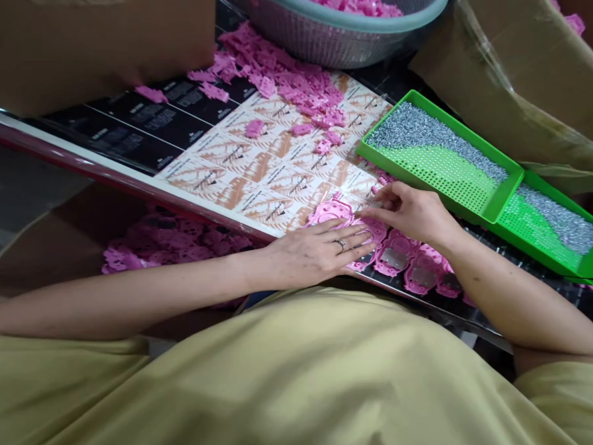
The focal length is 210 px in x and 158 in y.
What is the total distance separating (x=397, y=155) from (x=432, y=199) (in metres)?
0.125

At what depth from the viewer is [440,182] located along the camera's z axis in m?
0.278

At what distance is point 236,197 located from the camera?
10.64 inches

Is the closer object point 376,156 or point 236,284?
point 236,284

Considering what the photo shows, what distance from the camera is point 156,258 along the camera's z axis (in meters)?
0.662

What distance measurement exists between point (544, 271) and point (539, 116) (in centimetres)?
33.1

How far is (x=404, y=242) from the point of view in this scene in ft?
0.881

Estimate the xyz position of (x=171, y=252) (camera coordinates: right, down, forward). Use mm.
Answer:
(-326, 110, 670)

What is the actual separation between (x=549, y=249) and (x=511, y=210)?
0.122 m

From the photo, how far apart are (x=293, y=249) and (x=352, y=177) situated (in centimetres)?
15.7

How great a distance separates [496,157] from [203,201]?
43.1cm

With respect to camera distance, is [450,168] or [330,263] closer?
[330,263]

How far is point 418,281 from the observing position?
0.252 metres

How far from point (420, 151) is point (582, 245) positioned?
390mm

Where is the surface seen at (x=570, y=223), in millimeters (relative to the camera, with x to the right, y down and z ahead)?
(492, 1, 275)

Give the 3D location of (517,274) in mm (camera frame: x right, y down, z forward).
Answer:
(218, 68, 162)

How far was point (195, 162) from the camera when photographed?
0.276 metres

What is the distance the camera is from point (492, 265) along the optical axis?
16.7 cm

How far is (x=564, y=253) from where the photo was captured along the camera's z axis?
0.904 ft

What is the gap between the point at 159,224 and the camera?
683 millimetres

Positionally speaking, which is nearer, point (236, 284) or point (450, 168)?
point (236, 284)
